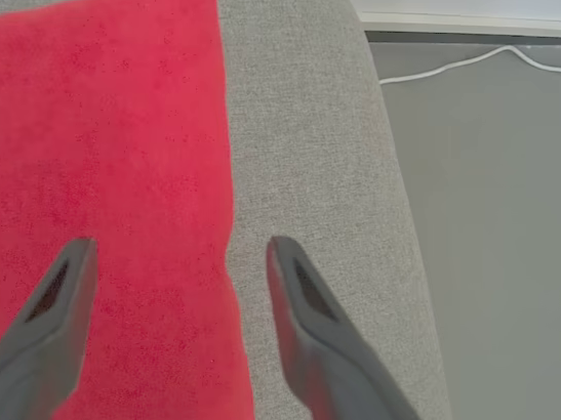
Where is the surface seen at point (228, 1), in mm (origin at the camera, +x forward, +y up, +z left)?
(332, 140, 35)

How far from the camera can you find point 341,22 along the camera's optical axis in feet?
1.24

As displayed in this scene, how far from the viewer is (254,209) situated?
11.79 inches

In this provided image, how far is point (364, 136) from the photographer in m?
0.36

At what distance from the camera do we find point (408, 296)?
341 millimetres

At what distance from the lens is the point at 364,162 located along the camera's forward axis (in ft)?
1.15

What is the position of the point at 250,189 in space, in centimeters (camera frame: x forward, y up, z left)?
(30.2, 1.2, 1.9)

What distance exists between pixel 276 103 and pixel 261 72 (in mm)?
23

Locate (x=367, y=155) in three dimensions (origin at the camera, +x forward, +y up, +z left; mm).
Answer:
(353, 37, -57)

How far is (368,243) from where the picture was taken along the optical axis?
1.100ft

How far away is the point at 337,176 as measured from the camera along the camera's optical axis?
1.104 feet

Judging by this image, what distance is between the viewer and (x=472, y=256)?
715mm

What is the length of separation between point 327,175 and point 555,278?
0.56 m

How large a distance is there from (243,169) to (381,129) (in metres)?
0.12

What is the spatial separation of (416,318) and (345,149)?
0.386 ft

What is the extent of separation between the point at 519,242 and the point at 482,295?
0.10m

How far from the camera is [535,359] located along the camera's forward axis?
729 mm
